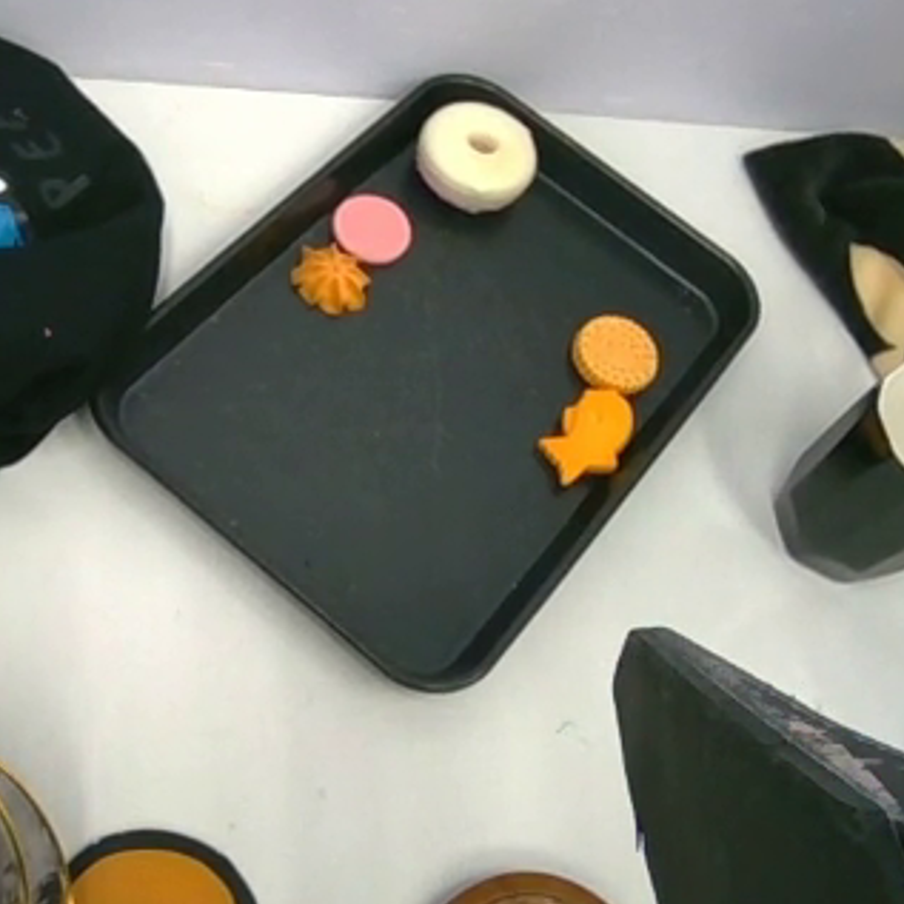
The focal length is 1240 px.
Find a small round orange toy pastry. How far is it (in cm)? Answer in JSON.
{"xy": [617, 355], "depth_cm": 67.8}
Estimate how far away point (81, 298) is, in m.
0.562
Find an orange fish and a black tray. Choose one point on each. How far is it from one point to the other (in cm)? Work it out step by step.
Orange fish: pixel (583, 449), depth ≈ 64.8 cm
Black tray: pixel (337, 434), depth ≈ 63.4 cm
Gap in the image plane ≈ 13.0 cm
Depth gap = 64.8 − 63.4 = 1.4 cm
Straight-line distance = √(gap in the image plane² + depth gap²) = √(13.0² + 1.4²) = 13.1 cm
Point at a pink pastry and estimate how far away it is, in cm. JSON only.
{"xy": [372, 226], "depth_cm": 69.0}
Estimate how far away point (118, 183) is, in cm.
61.3
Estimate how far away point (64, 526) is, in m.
0.585
